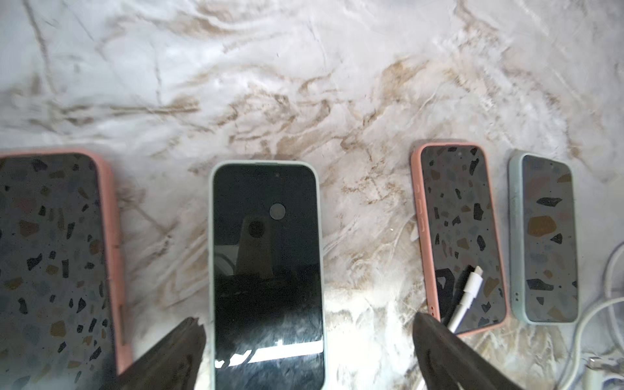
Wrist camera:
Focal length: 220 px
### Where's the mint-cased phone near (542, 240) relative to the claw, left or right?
That's right.

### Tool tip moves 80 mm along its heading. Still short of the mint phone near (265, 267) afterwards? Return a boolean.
False

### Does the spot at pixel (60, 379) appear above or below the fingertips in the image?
In the image, the spot at pixel (60, 379) is below the fingertips.

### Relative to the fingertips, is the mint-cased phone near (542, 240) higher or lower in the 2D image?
The mint-cased phone near (542, 240) is higher in the 2D image.

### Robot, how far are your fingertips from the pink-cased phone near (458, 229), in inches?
The fingertips are 6.2 in from the pink-cased phone near (458, 229).

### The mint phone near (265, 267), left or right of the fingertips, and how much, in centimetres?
For the mint phone near (265, 267): 2.8 cm to the left.

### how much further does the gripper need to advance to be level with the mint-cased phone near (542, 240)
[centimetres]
Estimated 10.6 cm.

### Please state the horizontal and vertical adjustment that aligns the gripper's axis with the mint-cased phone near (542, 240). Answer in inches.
Aligning the claw with the mint-cased phone near (542, 240) in gripper coordinates takes 8.7 in to the right and 1.3 in down.

